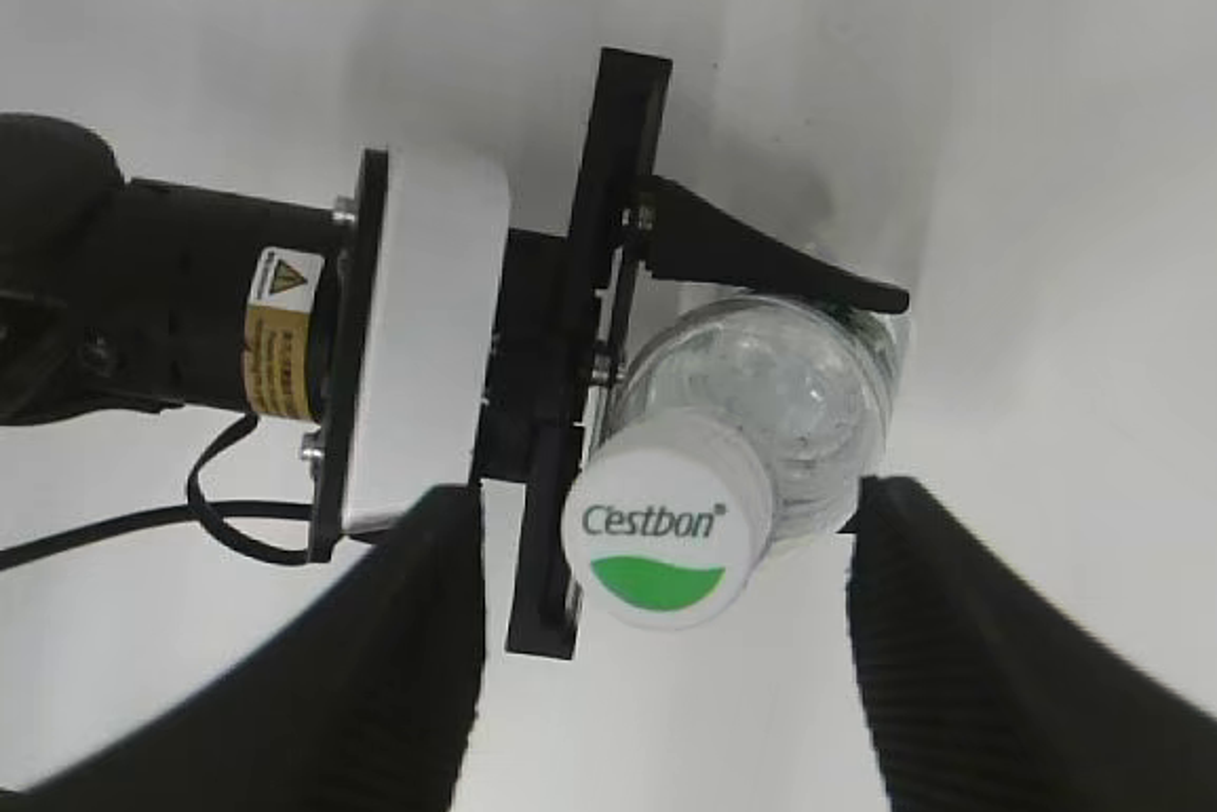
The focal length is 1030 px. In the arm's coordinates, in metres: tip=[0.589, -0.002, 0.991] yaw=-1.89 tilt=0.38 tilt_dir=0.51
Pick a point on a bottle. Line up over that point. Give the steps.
Bottle: at (770, 389)
Where the gripper would land: (756, 437)
Gap right in the picture ~ -0.007 m
Gap up in the picture ~ -0.004 m
Picture right, in the arm's axes = (cos(yaw), sin(yaw)) = (cos(-1.89), sin(-1.89)) = (-0.314, -0.949)
Picture up, in the arm's axes = (-sin(yaw), cos(yaw)) = (0.949, -0.314)
Move = gap right * picture right + gap up * picture up = -0.007 * (-0.314, -0.949) + (-0.004) * (0.949, -0.314) = (-0.002, 0.008) m
Target = tip + move = (0.589, -0.002) + (-0.002, 0.008) = (0.587, 0.006) m
Distance to move = sqrt((-0.002)**2 + 0.008**2) = 0.008 m
Lined up to begin with (within 0.02 m)? 0.008 < 0.02, so yes
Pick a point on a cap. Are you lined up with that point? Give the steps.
Cap: at (659, 547)
Where the gripper would land: (756, 437)
Gap right in the picture ~ -0.013 m
Gap up in the picture ~ -0.016 m
Picture right, in the arm's axes = (cos(yaw), sin(yaw)) = (cos(-1.89), sin(-1.89)) = (-0.314, -0.949)
Picture up, in the arm's axes = (-sin(yaw), cos(yaw)) = (0.949, -0.314)
Move = gap right * picture right + gap up * picture up = -0.013 * (-0.314, -0.949) + (-0.016) * (0.949, -0.314) = (-0.011, 0.017) m
Target = tip + move = (0.589, -0.002) + (-0.011, 0.017) = (0.578, 0.015) m
Distance to move = sqrt((-0.011)**2 + 0.017**2) = 0.02025 m
Lined up (within 0.02 m)? 0.02025 >= 0.02, so no
